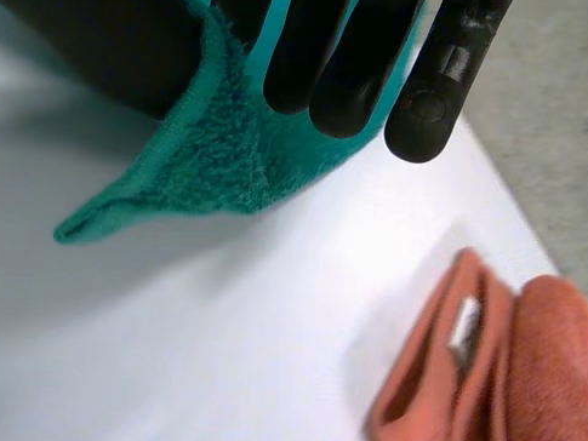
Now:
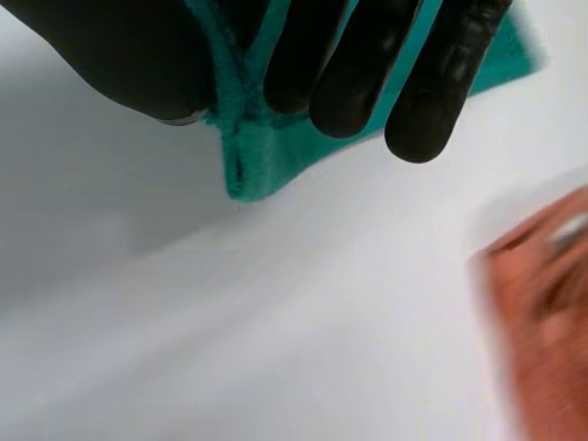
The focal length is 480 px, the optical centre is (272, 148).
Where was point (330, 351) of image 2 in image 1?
out of view
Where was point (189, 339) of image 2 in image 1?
out of view
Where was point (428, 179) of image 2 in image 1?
[291, 294]
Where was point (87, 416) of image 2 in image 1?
out of view
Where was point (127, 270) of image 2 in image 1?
out of view
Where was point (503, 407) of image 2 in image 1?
out of view
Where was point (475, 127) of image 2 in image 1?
[339, 196]
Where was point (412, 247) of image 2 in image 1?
[290, 419]
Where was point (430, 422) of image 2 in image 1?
out of view
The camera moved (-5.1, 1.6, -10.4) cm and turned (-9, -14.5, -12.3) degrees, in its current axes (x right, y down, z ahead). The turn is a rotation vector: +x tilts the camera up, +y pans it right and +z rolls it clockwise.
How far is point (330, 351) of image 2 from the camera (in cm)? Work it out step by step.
Same point in image 1: out of view, so can't triangulate
Estimated depth ≈ 23.7 cm
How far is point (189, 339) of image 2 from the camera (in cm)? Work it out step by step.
Same point in image 1: out of view, so can't triangulate
Estimated depth ≈ 19.7 cm
